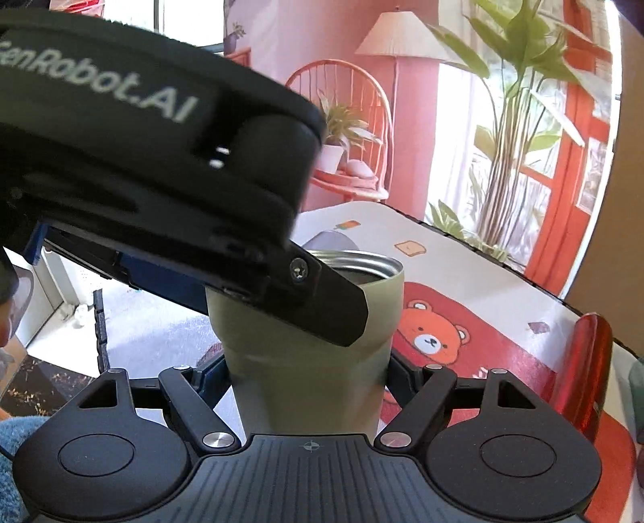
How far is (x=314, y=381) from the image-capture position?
0.295 ft

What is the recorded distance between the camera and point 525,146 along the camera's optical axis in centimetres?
42.7

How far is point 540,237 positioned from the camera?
47.6cm

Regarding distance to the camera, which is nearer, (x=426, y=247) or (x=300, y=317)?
(x=300, y=317)

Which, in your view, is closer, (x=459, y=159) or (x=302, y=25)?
(x=459, y=159)

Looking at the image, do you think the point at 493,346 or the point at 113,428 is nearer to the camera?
the point at 113,428

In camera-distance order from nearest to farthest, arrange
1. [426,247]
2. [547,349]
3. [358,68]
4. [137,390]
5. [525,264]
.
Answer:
[137,390] < [547,349] < [426,247] < [525,264] < [358,68]

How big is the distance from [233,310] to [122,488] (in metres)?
0.060

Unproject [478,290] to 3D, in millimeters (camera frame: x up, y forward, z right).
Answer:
(-11, 343, 215)

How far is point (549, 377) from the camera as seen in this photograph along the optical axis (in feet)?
0.734

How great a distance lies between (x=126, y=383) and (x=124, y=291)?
320mm

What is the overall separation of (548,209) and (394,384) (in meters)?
0.580

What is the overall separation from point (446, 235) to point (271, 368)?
0.479m

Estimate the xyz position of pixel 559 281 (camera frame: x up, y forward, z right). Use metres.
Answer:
(0.003, 0.476, 0.529)

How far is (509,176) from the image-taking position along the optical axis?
48.3cm

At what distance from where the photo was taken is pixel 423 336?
11.14 inches

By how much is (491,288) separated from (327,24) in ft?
2.456

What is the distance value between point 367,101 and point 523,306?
0.587 m

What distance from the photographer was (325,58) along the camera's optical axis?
25.09 inches

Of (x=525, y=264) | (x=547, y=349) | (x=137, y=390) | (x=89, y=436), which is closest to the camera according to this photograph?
(x=89, y=436)

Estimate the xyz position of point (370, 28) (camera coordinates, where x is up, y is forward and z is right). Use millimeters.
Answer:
(601, 510, 140)

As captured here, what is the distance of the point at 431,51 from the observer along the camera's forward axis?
0.456 m

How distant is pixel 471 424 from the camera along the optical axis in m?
0.058
